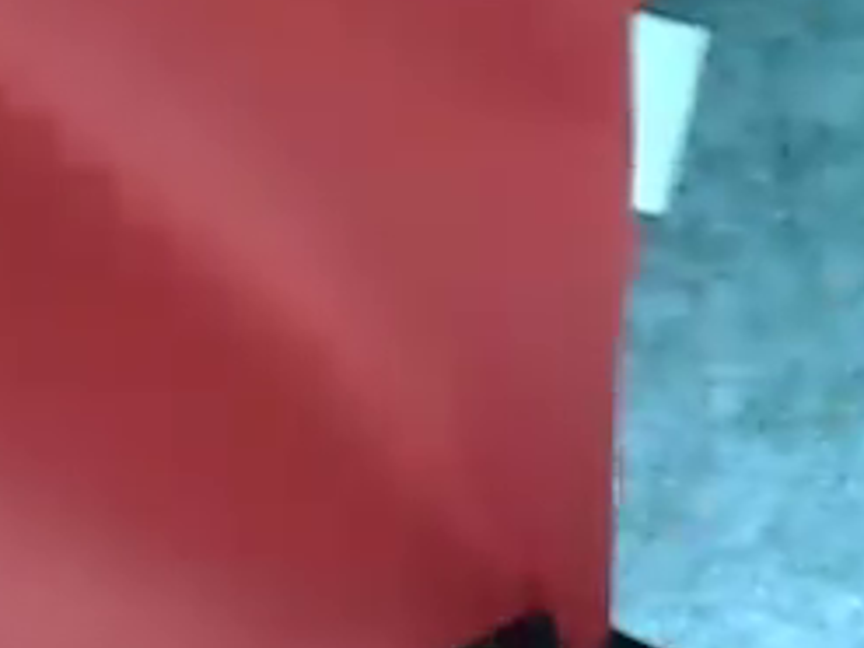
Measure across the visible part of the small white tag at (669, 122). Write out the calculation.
Actual span ≈ 1.5 cm
Edge pixels: (669, 19), (669, 204)
Span in the image = 204 − 19 = 185 px
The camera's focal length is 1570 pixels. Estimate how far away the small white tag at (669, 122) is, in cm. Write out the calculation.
Distance = focal length × actual span / span in the image = 1570 × 1.5 / 185 = 12.7 cm
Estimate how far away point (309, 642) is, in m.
0.130
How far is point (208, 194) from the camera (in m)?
0.110
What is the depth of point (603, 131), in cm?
11.5
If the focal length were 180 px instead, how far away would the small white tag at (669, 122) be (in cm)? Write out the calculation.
Distance = focal length × actual span / span in the image = 180 × 1.5 / 185 = 1.5 cm
